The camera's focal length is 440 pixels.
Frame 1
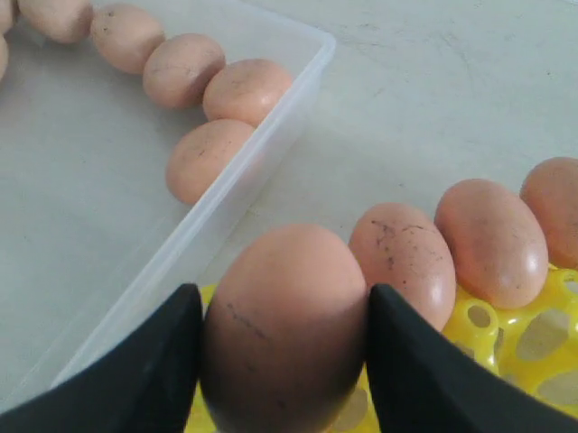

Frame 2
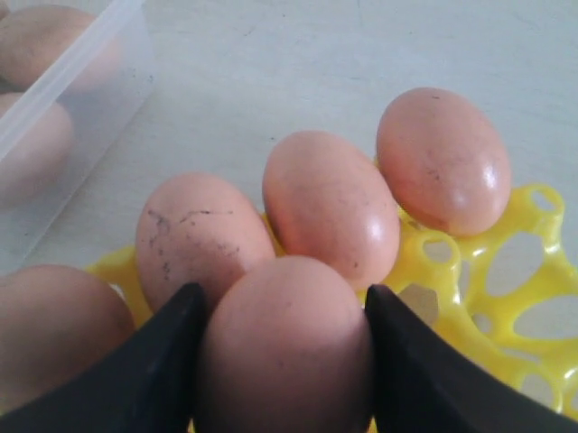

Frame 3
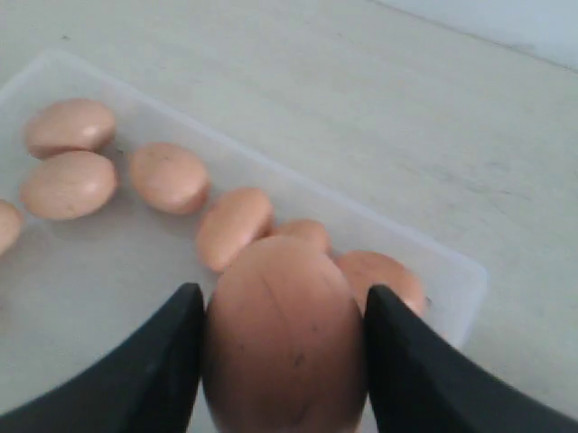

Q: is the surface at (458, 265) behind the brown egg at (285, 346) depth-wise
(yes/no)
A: yes
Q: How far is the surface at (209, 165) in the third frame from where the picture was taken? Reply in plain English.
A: The z-distance from the camera to the surface at (209, 165) in the third frame is 332mm.
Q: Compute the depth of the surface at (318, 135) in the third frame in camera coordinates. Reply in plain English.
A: The surface at (318, 135) in the third frame lies at roughly 346mm from the camera.
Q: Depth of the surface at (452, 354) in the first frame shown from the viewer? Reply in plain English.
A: From where the picture was taken, the surface at (452, 354) in the first frame shown is about 84mm away.
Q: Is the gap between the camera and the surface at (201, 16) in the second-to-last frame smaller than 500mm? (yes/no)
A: yes
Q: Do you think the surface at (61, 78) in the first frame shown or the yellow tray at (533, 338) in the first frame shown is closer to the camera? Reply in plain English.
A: The surface at (61, 78) in the first frame shown and the yellow tray at (533, 338) in the first frame shown differ in depth, and the closer of them is the yellow tray at (533, 338) in the first frame shown.
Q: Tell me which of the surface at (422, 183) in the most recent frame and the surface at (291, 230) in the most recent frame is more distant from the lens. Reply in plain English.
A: Ranking the surface at (422, 183) in the most recent frame and the surface at (291, 230) in the most recent frame by depth, the farther comes out as the surface at (422, 183) in the most recent frame.
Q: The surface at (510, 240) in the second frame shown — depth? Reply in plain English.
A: The surface at (510, 240) in the second frame shown is at a depth of 202mm.
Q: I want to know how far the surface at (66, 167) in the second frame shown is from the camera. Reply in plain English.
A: The camera sees the surface at (66, 167) in the second frame shown at a depth of 196mm.
